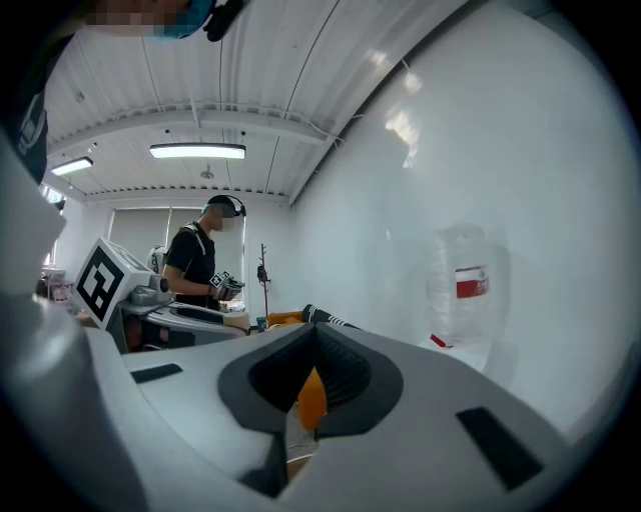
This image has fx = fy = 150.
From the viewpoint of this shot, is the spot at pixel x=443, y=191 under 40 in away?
Yes
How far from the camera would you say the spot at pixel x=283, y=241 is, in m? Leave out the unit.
3.269
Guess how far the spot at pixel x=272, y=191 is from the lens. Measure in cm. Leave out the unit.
314.2
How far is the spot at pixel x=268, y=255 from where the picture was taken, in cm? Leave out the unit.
310.7
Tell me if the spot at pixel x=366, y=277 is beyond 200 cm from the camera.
No
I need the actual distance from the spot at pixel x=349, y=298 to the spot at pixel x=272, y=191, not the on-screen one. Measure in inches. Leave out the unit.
109.8
